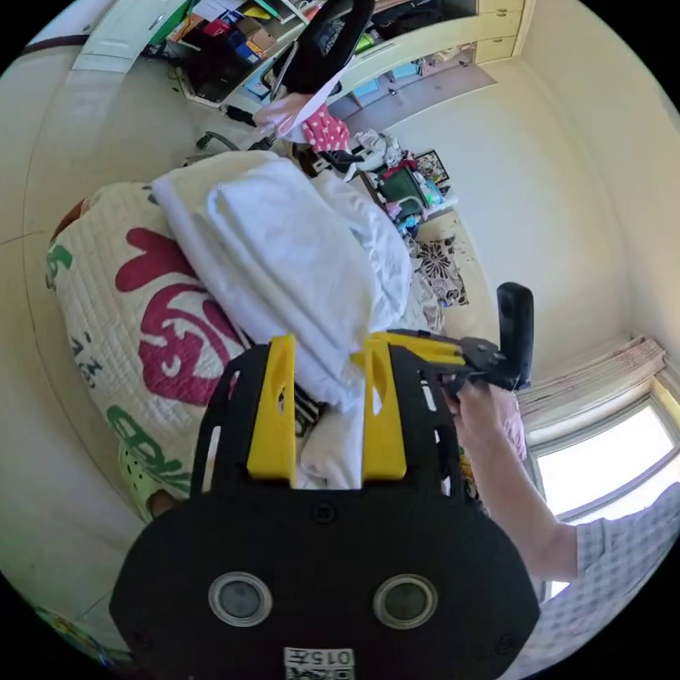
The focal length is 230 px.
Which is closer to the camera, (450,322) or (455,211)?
(455,211)

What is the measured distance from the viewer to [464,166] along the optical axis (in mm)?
1879

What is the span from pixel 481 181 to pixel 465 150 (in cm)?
38.7

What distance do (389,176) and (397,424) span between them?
247.4 centimetres

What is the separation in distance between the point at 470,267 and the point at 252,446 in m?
2.879

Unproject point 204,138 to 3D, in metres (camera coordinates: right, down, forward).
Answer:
(-0.810, -1.217, 0.932)

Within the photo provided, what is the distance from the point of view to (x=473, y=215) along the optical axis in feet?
6.930

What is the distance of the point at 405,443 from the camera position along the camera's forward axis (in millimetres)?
69

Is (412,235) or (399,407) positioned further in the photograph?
(412,235)

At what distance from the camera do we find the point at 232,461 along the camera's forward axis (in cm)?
6.1

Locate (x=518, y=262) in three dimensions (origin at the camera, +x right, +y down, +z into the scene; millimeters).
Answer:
(2077, -865, 2165)

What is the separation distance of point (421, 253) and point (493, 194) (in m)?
1.143

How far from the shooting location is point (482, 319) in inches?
100.67

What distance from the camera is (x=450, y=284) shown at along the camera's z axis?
219.6cm

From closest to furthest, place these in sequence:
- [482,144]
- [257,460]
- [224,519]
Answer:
1. [224,519]
2. [257,460]
3. [482,144]

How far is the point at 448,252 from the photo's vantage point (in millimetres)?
2114

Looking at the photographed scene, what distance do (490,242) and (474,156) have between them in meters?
0.975

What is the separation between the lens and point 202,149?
0.978 metres

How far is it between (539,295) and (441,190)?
5.630 feet

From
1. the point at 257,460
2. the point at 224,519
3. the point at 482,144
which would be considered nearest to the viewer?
the point at 224,519

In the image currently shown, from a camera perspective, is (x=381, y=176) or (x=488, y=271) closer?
(x=381, y=176)

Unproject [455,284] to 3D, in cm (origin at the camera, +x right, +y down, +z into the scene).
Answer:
(119.0, -55.9, 220.1)

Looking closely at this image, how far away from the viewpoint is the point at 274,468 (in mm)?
62
